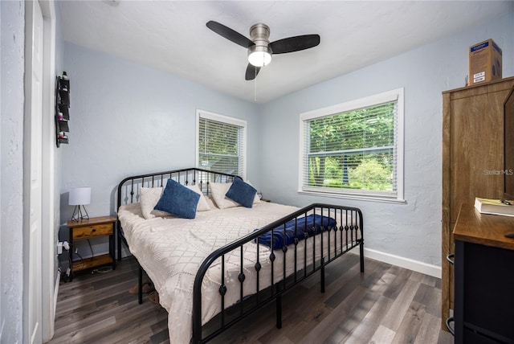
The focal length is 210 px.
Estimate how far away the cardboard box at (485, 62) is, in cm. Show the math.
Edges: (486, 39), (486, 81)
Actual size ≈ 31.0 cm
Size in pixels = 81 - 39 = 42 px
Distance = focal length × actual size / size in pixels = 210 × 31.0 / 42 = 155.0 cm
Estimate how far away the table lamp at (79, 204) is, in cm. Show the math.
Edges: (79, 187), (79, 220)
Actual size ≈ 36.3 cm
Size in pixels = 220 - 187 = 33 px
Distance = focal length × actual size / size in pixels = 210 × 36.3 / 33 = 231.0 cm
